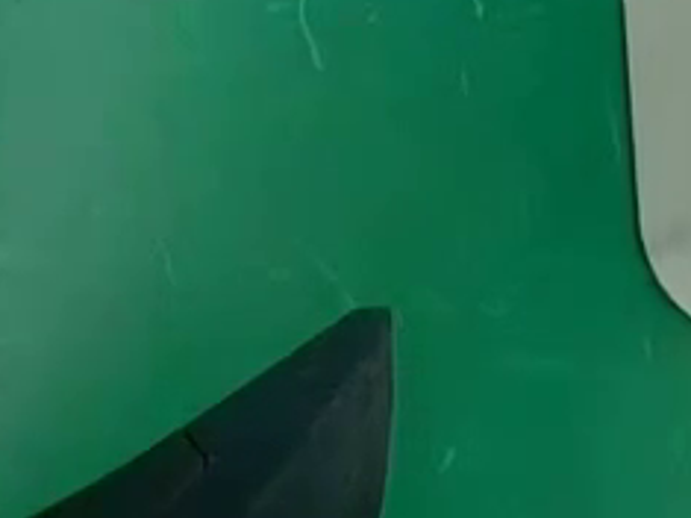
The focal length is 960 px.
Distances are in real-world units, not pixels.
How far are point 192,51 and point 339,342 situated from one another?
0.352 ft

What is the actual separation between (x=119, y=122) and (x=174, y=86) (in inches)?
0.48

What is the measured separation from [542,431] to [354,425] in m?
0.114

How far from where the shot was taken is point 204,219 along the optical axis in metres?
0.183

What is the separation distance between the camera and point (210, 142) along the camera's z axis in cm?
18.5

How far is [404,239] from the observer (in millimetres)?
191

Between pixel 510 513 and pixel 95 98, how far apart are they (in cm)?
11.0

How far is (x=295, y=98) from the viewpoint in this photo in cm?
19.1

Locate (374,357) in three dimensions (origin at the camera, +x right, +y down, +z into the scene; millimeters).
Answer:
(3, 9, 93)

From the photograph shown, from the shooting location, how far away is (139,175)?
182mm

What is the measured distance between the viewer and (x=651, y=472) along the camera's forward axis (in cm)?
19.4

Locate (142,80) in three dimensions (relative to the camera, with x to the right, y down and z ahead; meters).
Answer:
(-0.036, -0.033, 0.185)

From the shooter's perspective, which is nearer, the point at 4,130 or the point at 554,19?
the point at 4,130

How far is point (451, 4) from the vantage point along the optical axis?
20.3cm

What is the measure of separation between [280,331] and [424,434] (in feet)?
0.110

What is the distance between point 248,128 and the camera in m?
0.188

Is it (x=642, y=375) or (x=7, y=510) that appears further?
(x=642, y=375)

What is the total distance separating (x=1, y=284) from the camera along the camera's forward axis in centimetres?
17.4

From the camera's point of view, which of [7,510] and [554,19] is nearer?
[7,510]

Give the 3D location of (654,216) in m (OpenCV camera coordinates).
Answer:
(0.066, -0.009, 0.197)

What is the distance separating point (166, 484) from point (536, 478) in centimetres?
13.1
